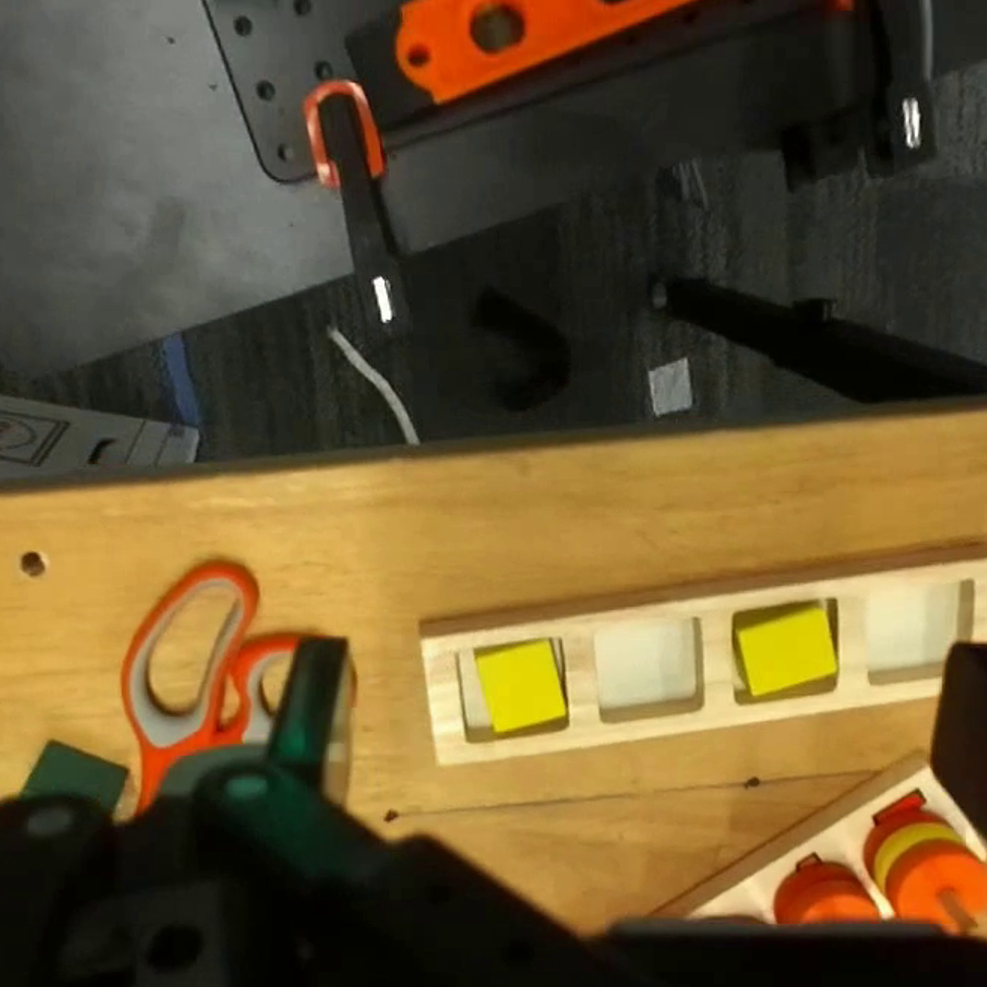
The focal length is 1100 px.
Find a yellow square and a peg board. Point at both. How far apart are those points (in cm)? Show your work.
Yellow square: pixel (520, 682), depth ≈ 39.9 cm
Peg board: pixel (968, 567), depth ≈ 39.4 cm
Offset in the image plane ≈ 16.5 cm
Depth offset = 39.9 − 39.4 = 0.5 cm
Distance = √(offset in the image plane² + depth offset²) = √(16.5² + 0.5²) = 16.5 cm
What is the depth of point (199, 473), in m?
0.38
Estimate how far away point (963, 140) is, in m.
1.22
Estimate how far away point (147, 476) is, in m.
0.38
